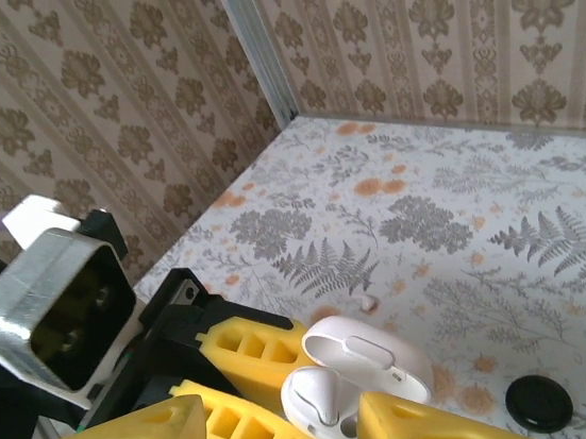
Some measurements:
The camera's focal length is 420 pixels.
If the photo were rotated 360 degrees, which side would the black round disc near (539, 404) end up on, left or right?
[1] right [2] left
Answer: 1
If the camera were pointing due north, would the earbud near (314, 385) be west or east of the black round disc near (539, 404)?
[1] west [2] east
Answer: 1
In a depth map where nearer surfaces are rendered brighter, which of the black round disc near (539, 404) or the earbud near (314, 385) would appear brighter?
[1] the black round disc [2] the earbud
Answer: 2
